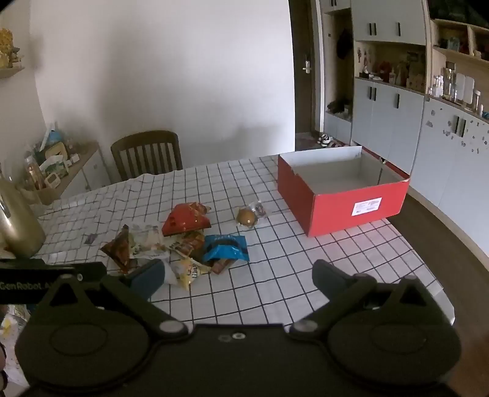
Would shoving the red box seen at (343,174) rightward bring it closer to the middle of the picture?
no
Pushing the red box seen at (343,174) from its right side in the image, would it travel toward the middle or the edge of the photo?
the middle
